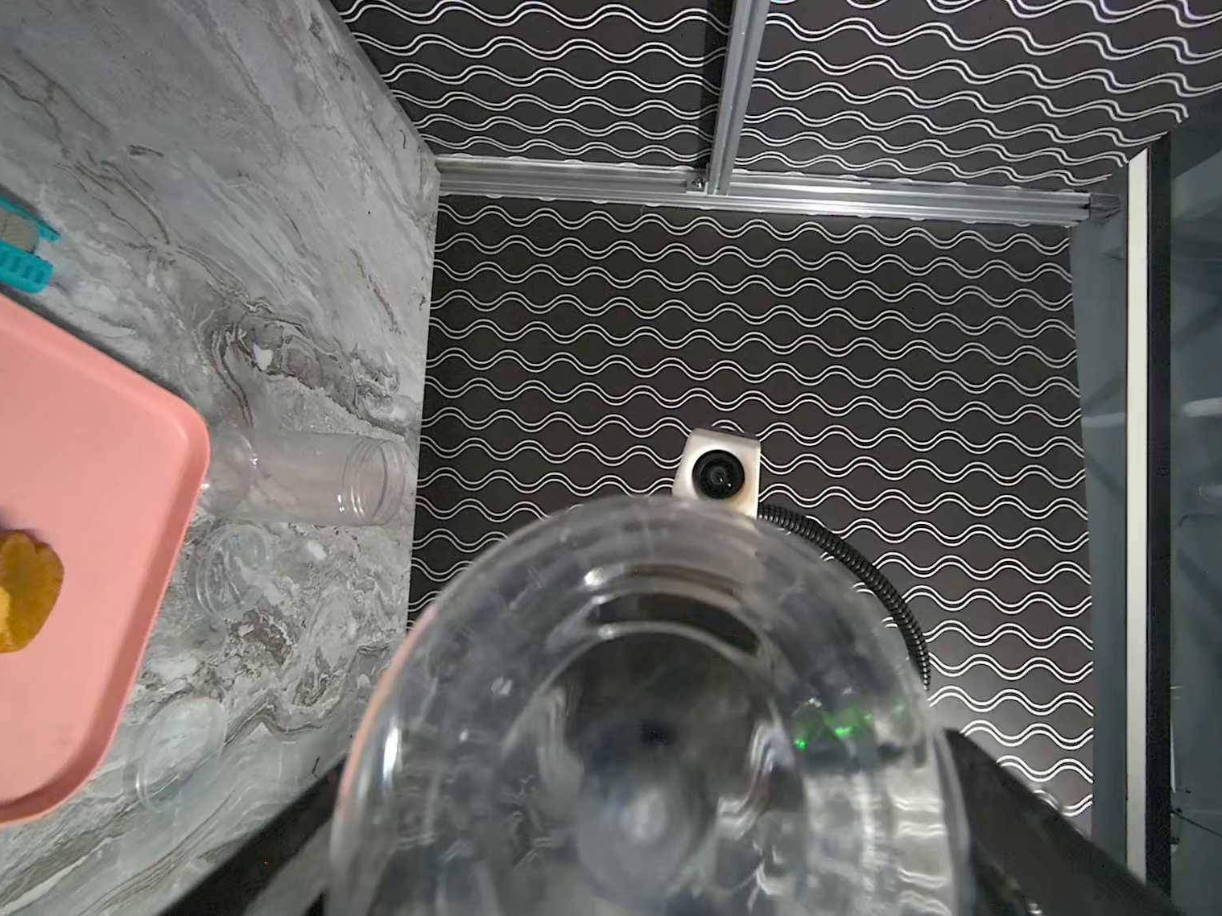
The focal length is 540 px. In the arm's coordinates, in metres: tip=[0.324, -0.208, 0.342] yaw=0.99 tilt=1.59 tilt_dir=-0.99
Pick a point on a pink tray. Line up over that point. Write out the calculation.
Pink tray: pixel (71, 454)
Where the gripper would land: left of the picture
Gap right in the picture ≈ -0.135 m (measured in the arm's xy plane; from this camera angle, the point appears right of the landing spot)
Gap up in the picture ≈ -0.168 m
Picture right, in the arm's axes = (cos(yaw), sin(yaw)) = (cos(0.99), sin(0.99)) = (0.549, 0.836)
Picture up, in the arm's axes = (-sin(yaw), cos(yaw)) = (-0.836, 0.549)
Move = gap right × picture right + gap up × picture up = -0.135 × (0.549, 0.836) + (-0.168) × (-0.836, 0.549) = (0.066, -0.205) m
New position = tip + move = (0.324, -0.208) + (0.066, -0.205) = (0.390, -0.413) m
Distance to move = √(0.066² + (-0.205)²) = 0.215 m
Already lined up (within 0.02 m)? 0.215 ≥ 0.02, so no
